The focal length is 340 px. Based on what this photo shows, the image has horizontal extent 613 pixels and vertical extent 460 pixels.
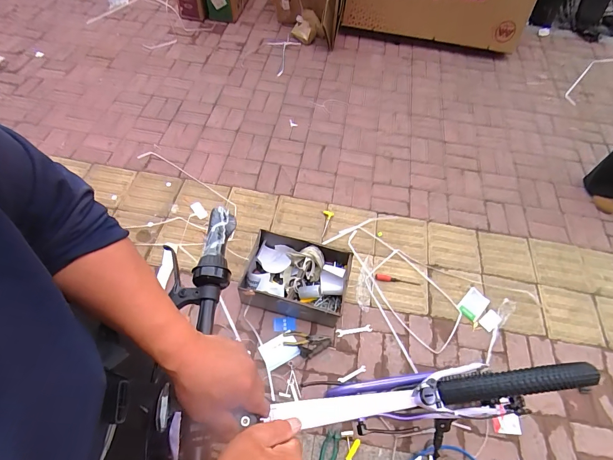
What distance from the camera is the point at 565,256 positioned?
1.640 metres

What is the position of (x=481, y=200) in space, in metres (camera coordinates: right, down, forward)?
(0.928, -0.155, 1.791)

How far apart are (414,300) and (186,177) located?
125.6 cm

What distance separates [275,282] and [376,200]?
0.719 metres

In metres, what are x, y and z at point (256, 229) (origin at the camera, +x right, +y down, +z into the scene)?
(-0.235, -0.001, 1.592)

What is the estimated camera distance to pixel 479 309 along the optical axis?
1.455m

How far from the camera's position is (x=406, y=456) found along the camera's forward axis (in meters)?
1.147

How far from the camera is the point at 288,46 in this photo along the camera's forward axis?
2476mm

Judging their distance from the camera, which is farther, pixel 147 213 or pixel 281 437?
pixel 147 213

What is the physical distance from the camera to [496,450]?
1187mm

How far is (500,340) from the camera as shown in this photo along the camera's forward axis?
1.405 meters

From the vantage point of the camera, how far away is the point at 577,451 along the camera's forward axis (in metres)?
1.205

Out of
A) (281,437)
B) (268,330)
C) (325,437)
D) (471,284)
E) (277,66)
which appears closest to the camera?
(281,437)

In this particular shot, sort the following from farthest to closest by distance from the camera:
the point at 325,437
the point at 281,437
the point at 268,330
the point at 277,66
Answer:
the point at 277,66 > the point at 268,330 > the point at 325,437 > the point at 281,437

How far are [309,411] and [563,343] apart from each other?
131.9cm

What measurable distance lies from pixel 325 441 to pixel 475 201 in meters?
1.354

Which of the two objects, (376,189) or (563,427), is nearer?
(563,427)

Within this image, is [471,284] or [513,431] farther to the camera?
[471,284]

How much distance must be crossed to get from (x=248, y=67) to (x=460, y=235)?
1829 millimetres

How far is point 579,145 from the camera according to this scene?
2084 millimetres

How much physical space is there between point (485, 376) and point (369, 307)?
2.104ft

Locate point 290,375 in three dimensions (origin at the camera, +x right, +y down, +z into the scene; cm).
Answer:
(-6.1, 54.5, 126.6)

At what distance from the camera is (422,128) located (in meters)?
2.072
